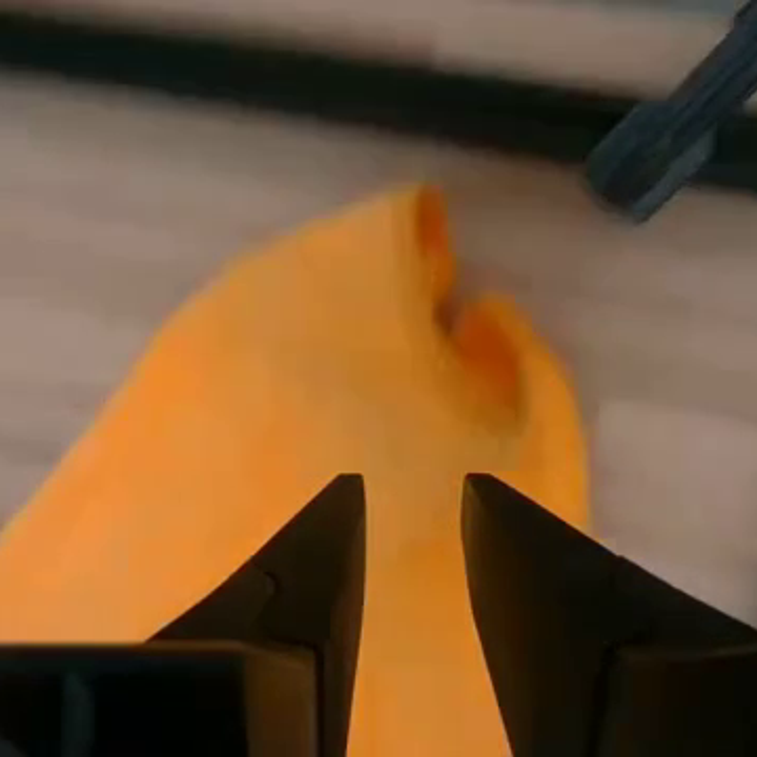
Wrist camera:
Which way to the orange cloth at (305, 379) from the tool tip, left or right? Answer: Left!
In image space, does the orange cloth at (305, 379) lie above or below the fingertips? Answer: Above.
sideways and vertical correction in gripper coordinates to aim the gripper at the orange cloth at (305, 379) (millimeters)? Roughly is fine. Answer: 29 millimeters to the left / 21 millimeters down.
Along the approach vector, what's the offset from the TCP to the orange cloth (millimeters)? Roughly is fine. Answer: Approx. 111 millimeters.
